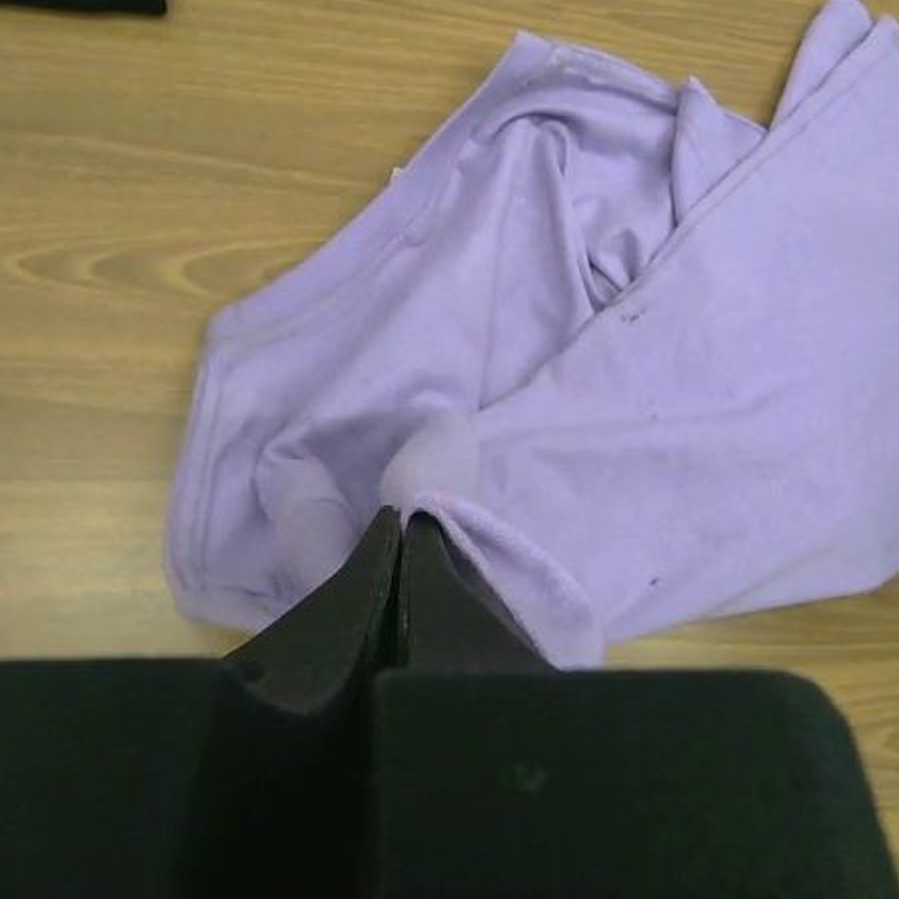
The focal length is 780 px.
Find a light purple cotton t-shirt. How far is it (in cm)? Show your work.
Position in the image: (678, 350)
Edge pixels: (577, 49), (651, 632)
Size in the image = √((651 − 577)² + (632 − 49)²) = 588 px
Actual size ≈ 27.4 cm
Depth = focal length × actual size ÷ size in the image = 780 × 27.4 ÷ 588 = 36.3 cm
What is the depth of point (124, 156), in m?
0.333
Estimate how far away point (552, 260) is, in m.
0.358
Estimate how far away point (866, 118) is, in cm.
43.8
